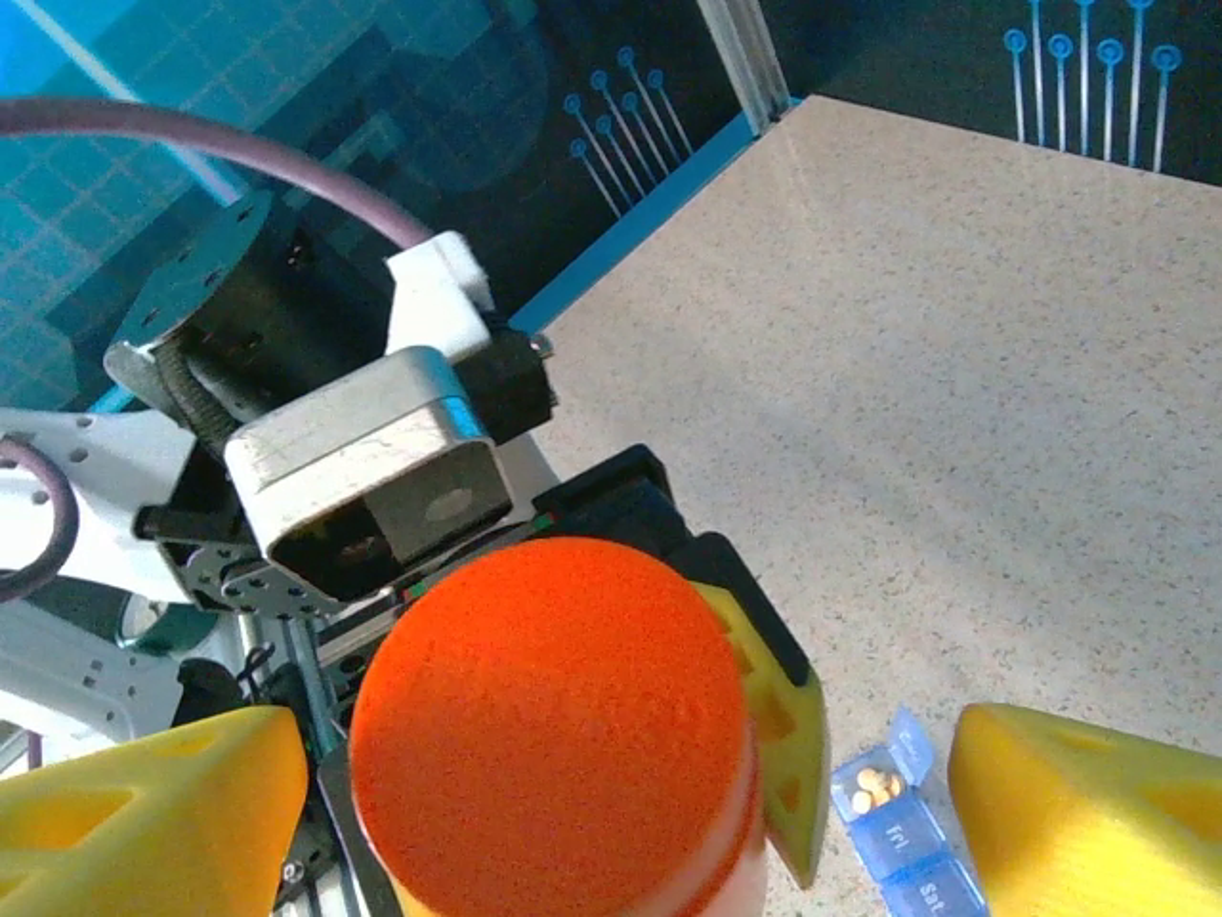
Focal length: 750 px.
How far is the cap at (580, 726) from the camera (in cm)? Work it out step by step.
Actual span ~ 4.5 cm
Endpoints: (352, 726), (755, 726)
Span in pixels = 755 - 352 = 403 px
Depth = focal length * actual span / span in pixels = 750 * 4.5 / 403 = 8.4 cm
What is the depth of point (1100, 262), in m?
0.51
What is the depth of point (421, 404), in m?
0.13
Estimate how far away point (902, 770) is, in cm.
37.4
